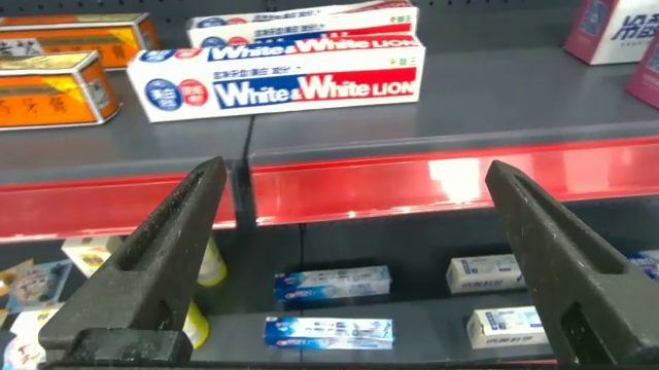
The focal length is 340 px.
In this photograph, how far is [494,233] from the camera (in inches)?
27.66

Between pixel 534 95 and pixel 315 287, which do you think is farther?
pixel 315 287

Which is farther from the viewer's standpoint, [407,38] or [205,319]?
[205,319]

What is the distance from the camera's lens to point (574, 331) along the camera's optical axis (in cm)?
8.1

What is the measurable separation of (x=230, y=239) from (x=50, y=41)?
1.527 ft

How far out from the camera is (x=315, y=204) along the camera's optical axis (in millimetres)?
228

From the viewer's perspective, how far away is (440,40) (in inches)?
14.48

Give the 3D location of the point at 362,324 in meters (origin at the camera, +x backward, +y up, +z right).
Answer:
(-0.534, -0.216, 0.054)

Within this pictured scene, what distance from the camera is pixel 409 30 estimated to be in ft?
1.07

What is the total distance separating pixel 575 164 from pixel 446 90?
109mm

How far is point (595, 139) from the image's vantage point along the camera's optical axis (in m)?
0.23

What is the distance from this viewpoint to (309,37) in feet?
1.03

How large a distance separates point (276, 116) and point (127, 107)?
0.13 m

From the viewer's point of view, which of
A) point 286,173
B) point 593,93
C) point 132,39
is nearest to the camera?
point 286,173

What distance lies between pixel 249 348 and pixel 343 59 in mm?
496

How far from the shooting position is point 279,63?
0.787 feet

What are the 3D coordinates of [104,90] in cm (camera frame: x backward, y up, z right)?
(-26.3, 7.7, -17.6)

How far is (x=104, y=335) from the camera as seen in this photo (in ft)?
0.21

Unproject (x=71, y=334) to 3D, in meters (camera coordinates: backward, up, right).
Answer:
(-0.064, -0.028, -0.049)

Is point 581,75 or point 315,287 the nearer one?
point 581,75

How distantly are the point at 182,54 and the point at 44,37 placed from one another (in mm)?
194

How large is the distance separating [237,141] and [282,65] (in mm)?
63

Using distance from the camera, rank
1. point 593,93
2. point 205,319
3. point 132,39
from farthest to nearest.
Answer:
point 205,319 → point 132,39 → point 593,93
